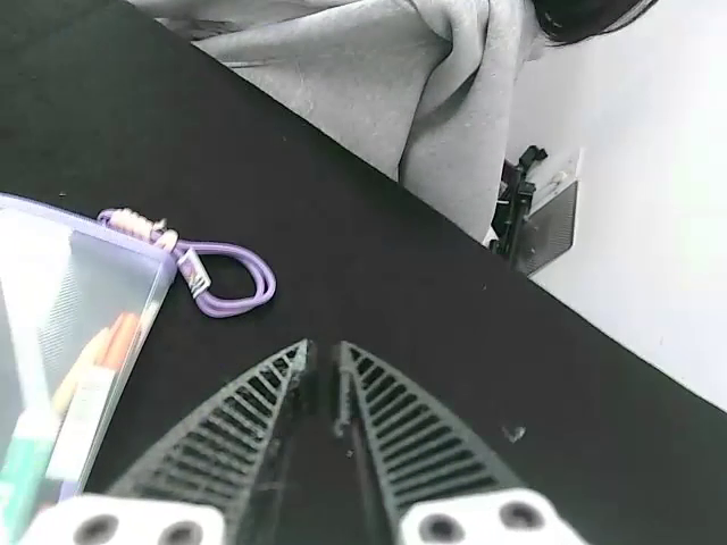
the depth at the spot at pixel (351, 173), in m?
0.493 meters.
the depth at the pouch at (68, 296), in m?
0.324 meters.
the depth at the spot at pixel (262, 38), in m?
0.510 meters.
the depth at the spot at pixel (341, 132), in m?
0.538 meters.
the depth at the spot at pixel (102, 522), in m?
0.072 meters.
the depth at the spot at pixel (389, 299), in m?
0.434 meters.
